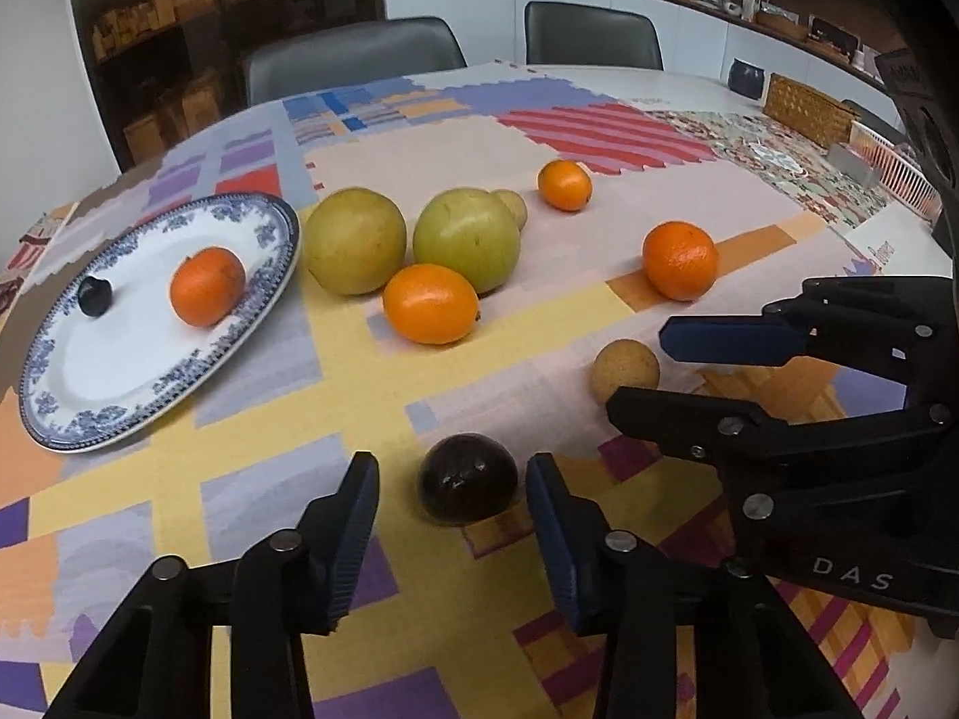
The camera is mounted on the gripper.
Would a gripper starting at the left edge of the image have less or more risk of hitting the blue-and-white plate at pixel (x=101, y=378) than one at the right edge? more
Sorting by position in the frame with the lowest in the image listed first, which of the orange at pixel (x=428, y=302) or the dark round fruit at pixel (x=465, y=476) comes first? the dark round fruit
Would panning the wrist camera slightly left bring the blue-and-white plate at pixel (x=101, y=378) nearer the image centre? yes
